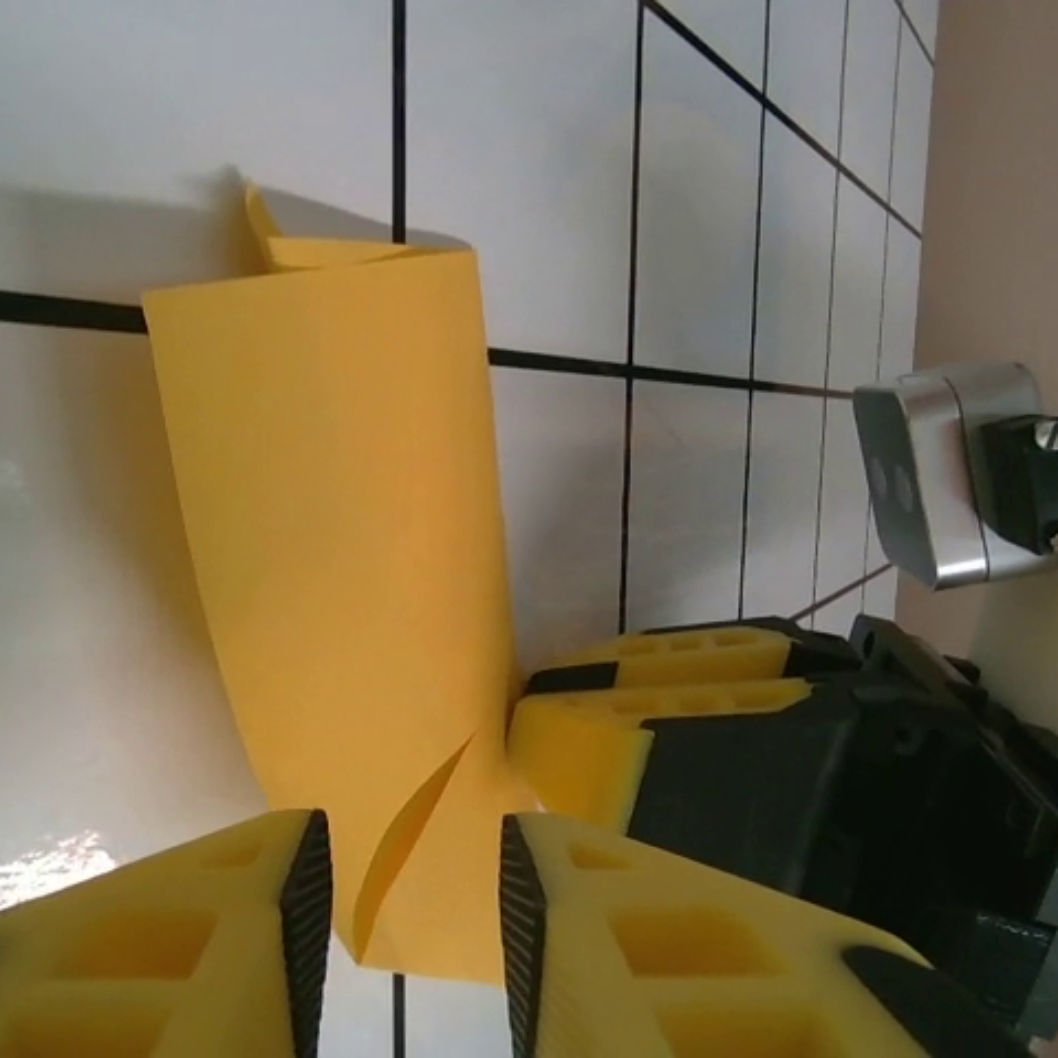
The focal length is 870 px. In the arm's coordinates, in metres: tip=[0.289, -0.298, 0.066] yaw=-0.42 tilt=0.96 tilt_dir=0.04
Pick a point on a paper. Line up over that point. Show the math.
Paper: pixel (380, 750)
Spot straight below the gripper: (117, 744)
Gap right in the image ≈ 0.052 m
Gap up in the image ≈ -0.013 m
Image right, in the arm's axes = (cos(yaw), sin(yaw)) = (cos(-0.42), sin(-0.42)) = (0.913, -0.408)
Image up, in the arm's axes = (-sin(yaw), cos(yaw)) = (0.408, 0.913)
Move = gap right * image right + gap up * image up = 0.052 * (0.913, -0.408) + (-0.013) * (0.408, 0.913) = (0.042, -0.033) m
Target = tip + move = (0.289, -0.298) + (0.042, -0.033) = (0.331, -0.331) m
Distance to move = sqrt(0.042^2 + (-0.033)^2) = 0.053 m
Lined up before the move (within 0.02 m)? 0.053 >= 0.02, so no
